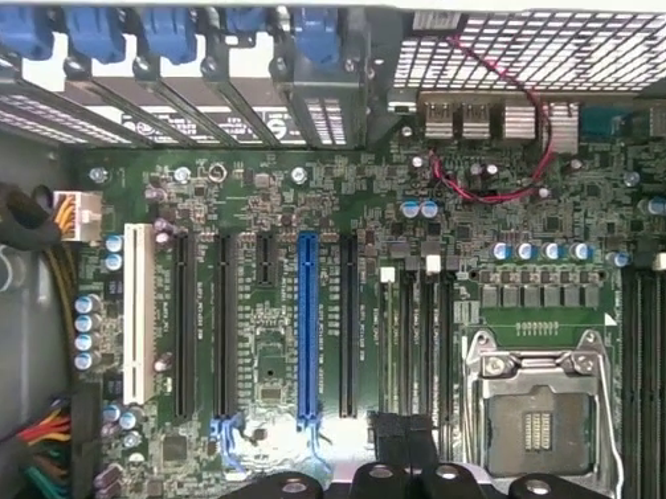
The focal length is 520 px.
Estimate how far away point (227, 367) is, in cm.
25.4
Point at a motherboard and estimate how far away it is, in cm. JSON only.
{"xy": [289, 295], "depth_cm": 26.4}
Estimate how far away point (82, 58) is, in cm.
15.3
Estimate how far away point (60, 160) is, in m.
0.258
